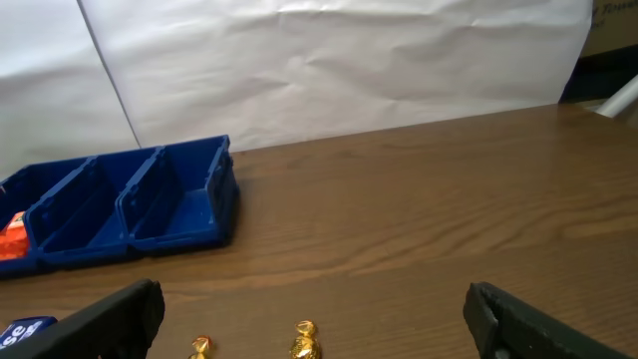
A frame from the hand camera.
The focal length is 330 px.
farther of pixel x=329, y=207 and pixel x=437, y=239:
Pixel x=329, y=207.
farther of pixel x=181, y=246 and pixel x=458, y=278:
Pixel x=181, y=246.
farther of pixel x=103, y=164 and pixel x=460, y=267:
Pixel x=103, y=164.
